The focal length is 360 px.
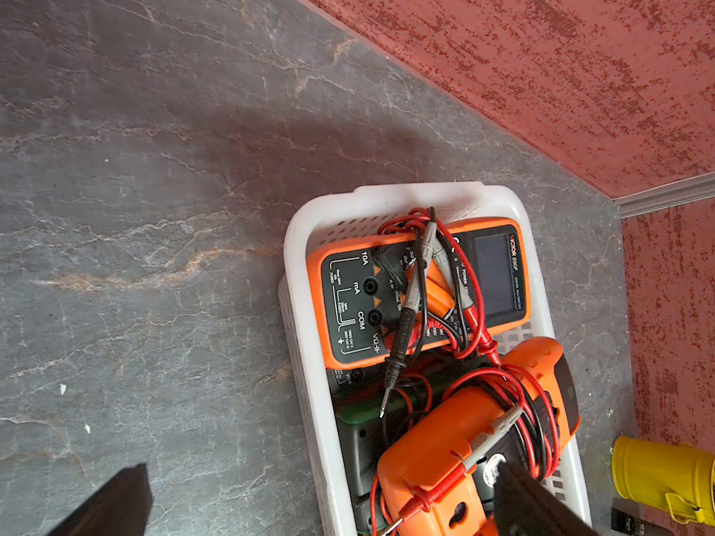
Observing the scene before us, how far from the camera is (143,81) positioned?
0.869 feet

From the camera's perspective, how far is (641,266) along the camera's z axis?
2.631 ft

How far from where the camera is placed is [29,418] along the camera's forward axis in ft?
0.638

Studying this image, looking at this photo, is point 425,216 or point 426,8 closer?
point 425,216

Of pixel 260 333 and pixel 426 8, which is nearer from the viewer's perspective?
pixel 260 333

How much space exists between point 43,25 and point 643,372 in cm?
100.6

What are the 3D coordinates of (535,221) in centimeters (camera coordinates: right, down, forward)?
(26.9, -6.6, 58.9)

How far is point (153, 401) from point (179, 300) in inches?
2.76

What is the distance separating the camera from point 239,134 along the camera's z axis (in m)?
0.308

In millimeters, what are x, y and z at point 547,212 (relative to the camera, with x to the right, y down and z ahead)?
(300, -81, 615)

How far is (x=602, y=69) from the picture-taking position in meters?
0.497

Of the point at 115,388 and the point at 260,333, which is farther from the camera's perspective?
the point at 260,333

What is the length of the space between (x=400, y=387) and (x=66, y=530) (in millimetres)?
211

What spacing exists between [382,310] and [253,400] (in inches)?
5.27

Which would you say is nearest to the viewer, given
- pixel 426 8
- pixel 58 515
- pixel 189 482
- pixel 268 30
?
pixel 58 515

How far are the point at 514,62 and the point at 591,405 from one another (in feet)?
1.644

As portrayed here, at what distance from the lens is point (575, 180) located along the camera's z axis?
2.265 ft

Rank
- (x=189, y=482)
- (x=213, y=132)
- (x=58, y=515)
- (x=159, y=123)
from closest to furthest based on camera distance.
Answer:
(x=58, y=515) → (x=189, y=482) → (x=159, y=123) → (x=213, y=132)

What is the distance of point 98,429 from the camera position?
0.214 metres

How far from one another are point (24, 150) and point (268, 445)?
0.862 ft

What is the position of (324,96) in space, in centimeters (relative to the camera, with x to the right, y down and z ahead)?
(-3.6, -16.5, 37.2)

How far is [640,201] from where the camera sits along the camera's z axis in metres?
0.803

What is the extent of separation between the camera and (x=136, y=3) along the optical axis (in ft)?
0.889
